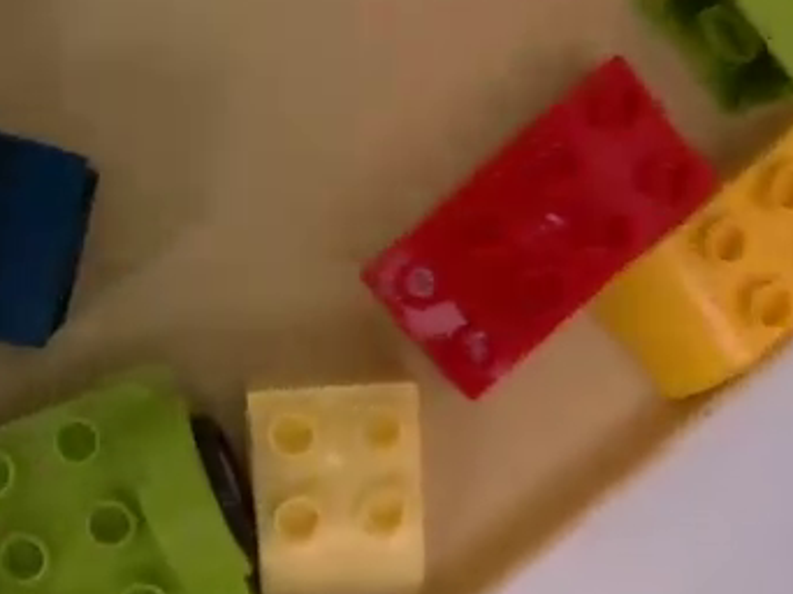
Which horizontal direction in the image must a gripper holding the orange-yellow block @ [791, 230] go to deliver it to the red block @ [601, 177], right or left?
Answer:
Left
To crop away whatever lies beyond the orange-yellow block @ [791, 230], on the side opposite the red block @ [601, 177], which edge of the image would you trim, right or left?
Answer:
Right
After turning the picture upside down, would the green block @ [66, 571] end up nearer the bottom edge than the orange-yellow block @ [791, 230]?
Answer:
No
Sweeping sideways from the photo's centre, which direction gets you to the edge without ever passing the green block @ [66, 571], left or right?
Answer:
Right
